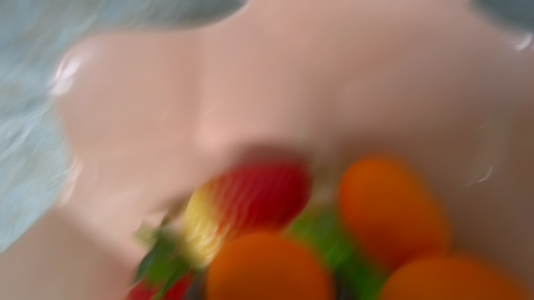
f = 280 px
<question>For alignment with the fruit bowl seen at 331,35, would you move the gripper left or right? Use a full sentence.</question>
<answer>The lateral correction needed for the fruit bowl seen at 331,35 is to the right.</answer>
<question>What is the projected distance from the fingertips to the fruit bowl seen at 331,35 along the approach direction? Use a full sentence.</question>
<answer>Projected onto the approach axis, the distance from the fingertips to the fruit bowl seen at 331,35 comes to 4.1 cm.</answer>
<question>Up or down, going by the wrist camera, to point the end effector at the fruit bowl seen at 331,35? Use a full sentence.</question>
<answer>In the camera picture, the jaws need to travel toward the fruit bowl seen at 331,35 by going up.</answer>
